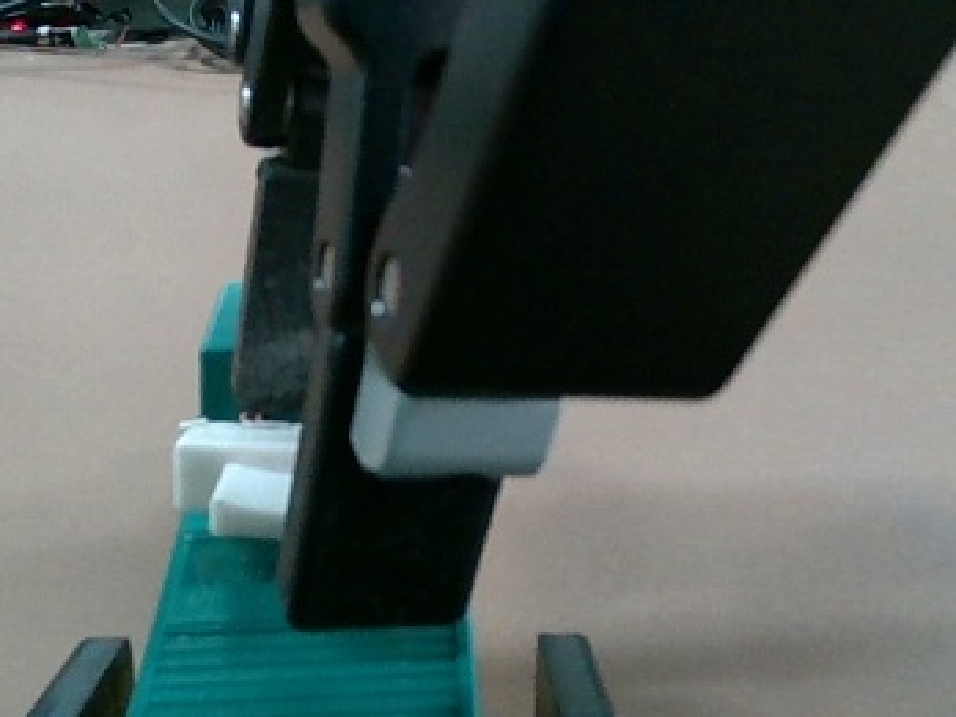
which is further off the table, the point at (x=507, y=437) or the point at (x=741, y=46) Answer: point at (x=741, y=46)
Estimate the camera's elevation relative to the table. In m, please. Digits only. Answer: 0.129
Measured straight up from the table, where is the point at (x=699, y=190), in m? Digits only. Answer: 0.100
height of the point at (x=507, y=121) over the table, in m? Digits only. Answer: 0.107
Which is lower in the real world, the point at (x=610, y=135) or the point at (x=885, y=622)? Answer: point at (x=885, y=622)
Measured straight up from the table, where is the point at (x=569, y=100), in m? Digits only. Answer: 0.108
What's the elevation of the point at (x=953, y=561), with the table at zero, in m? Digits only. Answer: 0.000
